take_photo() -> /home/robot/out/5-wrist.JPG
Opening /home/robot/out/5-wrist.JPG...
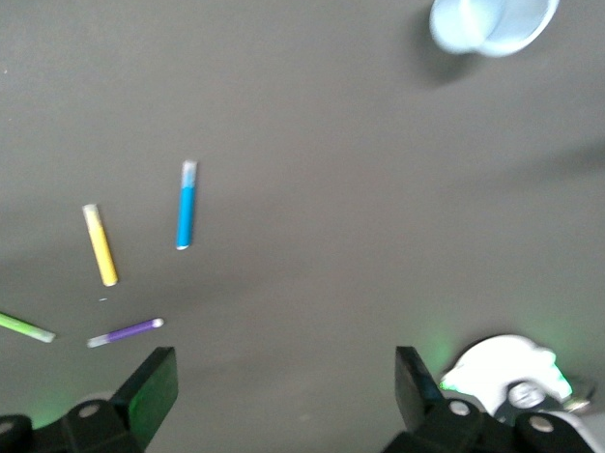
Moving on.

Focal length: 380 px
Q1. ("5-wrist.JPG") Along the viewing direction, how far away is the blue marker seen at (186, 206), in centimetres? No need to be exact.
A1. 53 cm

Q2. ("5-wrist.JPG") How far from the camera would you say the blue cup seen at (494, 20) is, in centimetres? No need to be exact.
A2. 42 cm

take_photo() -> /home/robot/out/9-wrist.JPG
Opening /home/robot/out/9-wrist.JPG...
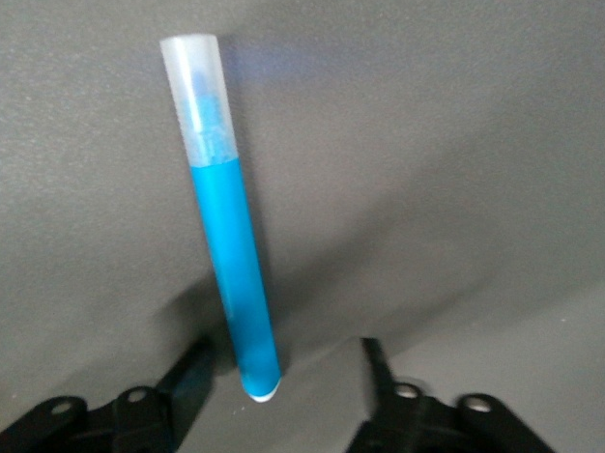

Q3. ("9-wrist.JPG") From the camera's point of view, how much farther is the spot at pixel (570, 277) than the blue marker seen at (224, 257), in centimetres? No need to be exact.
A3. 4 cm

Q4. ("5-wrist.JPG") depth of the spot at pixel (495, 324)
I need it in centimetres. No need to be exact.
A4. 63 cm

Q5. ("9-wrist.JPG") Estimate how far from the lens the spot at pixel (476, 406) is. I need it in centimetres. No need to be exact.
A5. 10 cm

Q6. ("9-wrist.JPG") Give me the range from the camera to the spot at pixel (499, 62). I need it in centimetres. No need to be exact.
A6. 12 cm

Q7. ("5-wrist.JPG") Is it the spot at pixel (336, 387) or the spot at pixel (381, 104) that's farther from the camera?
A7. The spot at pixel (336, 387)

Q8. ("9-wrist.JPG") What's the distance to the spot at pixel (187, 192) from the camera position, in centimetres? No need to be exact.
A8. 13 cm

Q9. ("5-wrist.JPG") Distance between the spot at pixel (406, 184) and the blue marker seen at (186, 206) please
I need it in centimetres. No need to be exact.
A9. 31 cm

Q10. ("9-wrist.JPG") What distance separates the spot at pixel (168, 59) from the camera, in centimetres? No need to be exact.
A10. 10 cm

